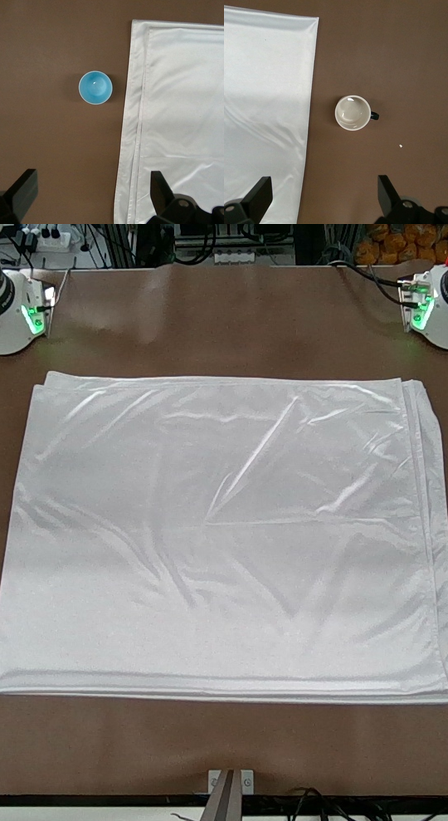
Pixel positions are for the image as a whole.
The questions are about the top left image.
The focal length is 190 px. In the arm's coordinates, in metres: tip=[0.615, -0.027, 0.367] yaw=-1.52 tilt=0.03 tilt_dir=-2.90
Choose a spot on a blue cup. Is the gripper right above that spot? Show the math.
Blue cup: at (95, 88)
Going straight down, the gripper lands at: (102, 113)
Offset right in the picture ≈ -0.016 m
Offset up in the picture ≈ 0.069 m
Picture right, in the arm's axes = (cos(yaw), sin(yaw)) = (cos(-1.52), sin(-1.52)) = (0.051, -0.999)
Picture up, in the arm's axes = (-sin(yaw), cos(yaw)) = (0.999, 0.051)
Move = offset right × picture right + offset up × picture up = -0.016 × (0.051, -0.999) + 0.069 × (0.999, 0.051) = (0.068, 0.020) m
Target = tip + move = (0.615, -0.027) + (0.068, 0.020) = (0.683, -0.007) m
Distance to move = √(0.068² + 0.020²) = 0.071 m
Lined up (within 0.02 m)? 0.071 ≥ 0.02, so no
